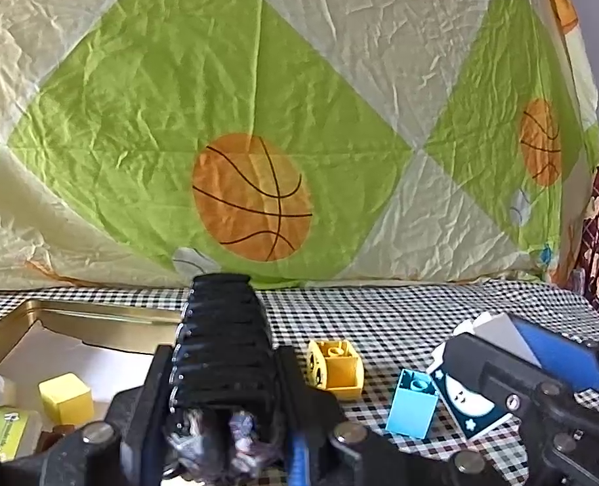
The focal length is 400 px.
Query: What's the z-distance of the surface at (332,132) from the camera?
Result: 50.8 centimeters.
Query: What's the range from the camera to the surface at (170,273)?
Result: 50.7 centimeters.
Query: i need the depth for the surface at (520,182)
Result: 64.1 centimeters.
